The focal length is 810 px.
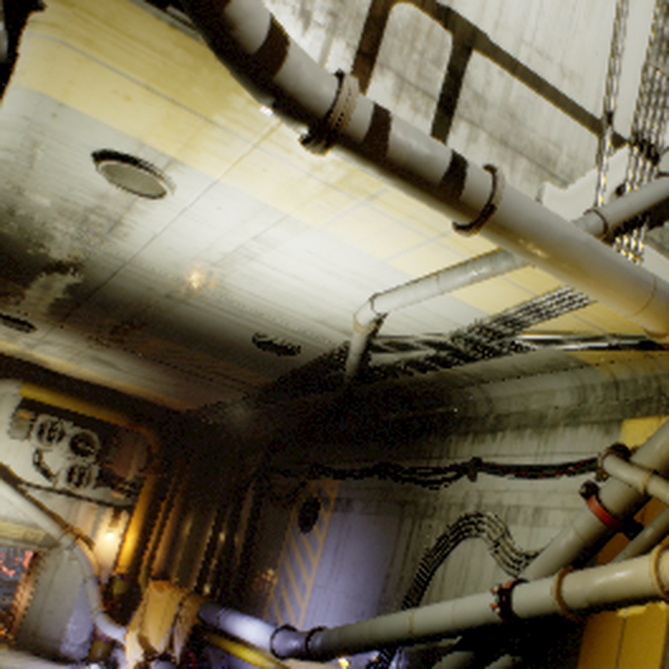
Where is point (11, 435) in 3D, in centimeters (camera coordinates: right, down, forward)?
(-811, 273, 2207)

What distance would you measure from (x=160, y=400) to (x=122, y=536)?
3872 mm

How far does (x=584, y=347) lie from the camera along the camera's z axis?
1008 cm

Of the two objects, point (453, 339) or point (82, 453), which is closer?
point (453, 339)

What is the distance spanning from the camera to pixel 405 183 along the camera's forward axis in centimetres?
662

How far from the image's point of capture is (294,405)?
749 inches

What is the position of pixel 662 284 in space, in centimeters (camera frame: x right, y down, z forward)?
(324, -49, 762)

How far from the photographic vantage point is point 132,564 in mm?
22489

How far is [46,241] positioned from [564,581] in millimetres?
8649

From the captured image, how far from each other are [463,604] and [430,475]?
424 cm

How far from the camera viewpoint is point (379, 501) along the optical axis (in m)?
15.6

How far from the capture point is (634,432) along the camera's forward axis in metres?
10.3

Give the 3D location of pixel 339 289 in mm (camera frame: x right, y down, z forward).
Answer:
(139, -558, 10957)

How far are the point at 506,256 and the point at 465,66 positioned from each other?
5.92 ft

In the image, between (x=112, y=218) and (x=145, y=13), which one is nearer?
(x=145, y=13)

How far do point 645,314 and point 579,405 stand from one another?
4116 mm

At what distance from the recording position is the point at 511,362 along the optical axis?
1182cm

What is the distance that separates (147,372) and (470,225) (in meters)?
14.1

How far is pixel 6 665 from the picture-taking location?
19.0 meters

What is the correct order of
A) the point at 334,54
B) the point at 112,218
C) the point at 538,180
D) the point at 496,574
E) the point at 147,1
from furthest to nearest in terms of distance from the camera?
the point at 496,574
the point at 112,218
the point at 538,180
the point at 334,54
the point at 147,1

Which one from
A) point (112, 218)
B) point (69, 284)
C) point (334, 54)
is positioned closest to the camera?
point (334, 54)

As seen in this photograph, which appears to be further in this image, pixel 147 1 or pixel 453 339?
pixel 453 339

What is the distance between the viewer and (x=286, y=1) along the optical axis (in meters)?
6.87
